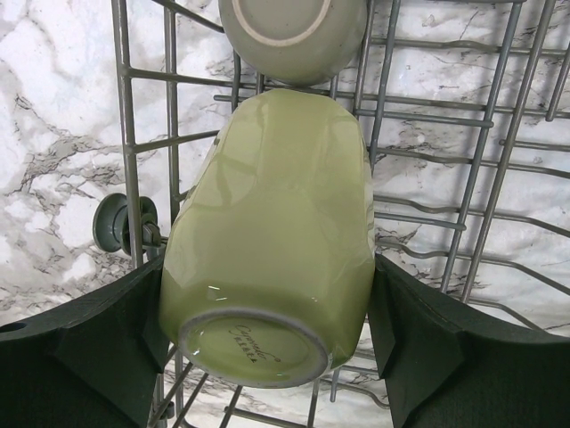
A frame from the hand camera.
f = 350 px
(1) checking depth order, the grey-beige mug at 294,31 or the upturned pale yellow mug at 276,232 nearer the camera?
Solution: upturned pale yellow mug
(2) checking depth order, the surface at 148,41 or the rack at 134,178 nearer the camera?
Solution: rack at 134,178
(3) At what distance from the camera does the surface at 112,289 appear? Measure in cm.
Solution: 10.1
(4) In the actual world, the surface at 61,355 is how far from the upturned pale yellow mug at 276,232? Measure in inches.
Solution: 2.3
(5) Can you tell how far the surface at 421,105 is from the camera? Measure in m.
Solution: 0.197
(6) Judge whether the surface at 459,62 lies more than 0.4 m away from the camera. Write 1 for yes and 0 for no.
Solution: 0
